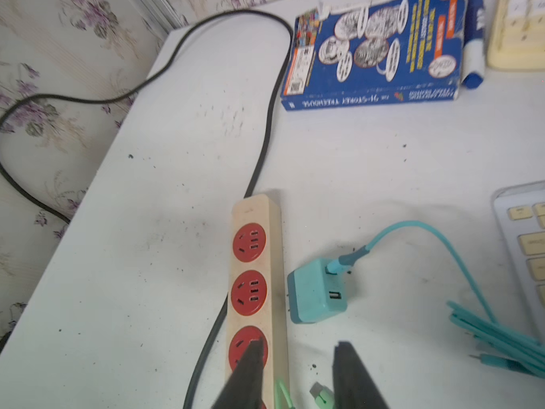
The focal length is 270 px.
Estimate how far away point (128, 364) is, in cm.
30.2
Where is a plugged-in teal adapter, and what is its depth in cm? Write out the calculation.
Location: (315, 287)
Edges: (289, 296), (343, 285)
Span in pixels = √((343 − 289)² + (296 − 285)²) = 55 px
True span ≈ 4.8 cm
Distance = focal length × true span / span in pixels = 270 × 4.8 / 55 = 23.6 cm
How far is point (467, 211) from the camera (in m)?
0.23
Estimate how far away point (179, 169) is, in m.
0.40
